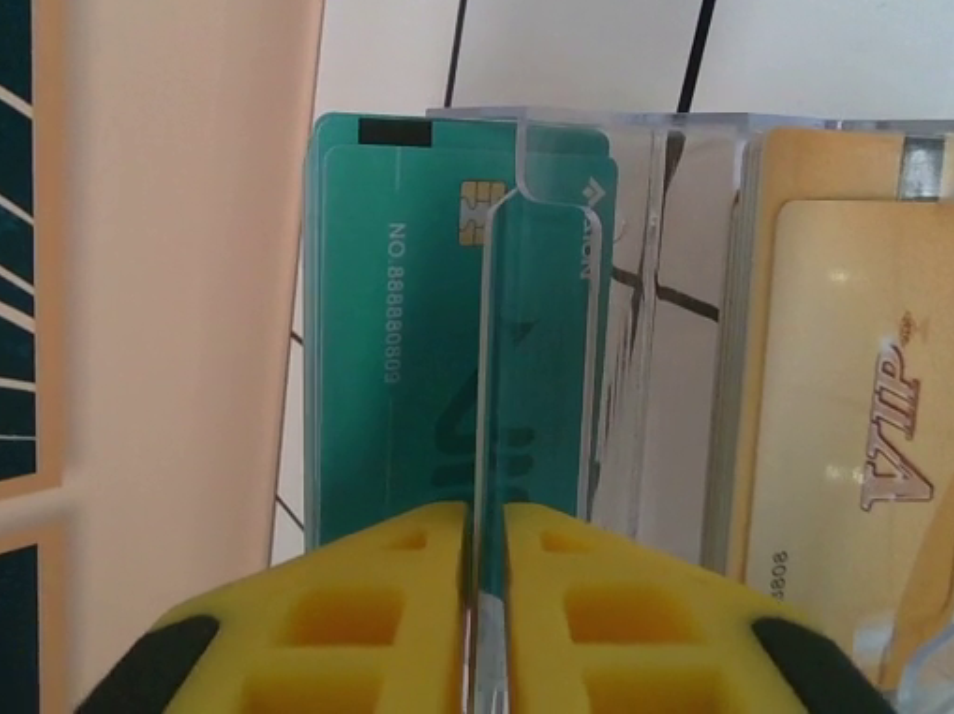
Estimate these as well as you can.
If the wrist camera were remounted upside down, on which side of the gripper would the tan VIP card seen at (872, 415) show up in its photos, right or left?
Left.
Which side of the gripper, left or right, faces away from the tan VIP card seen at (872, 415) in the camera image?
Left.
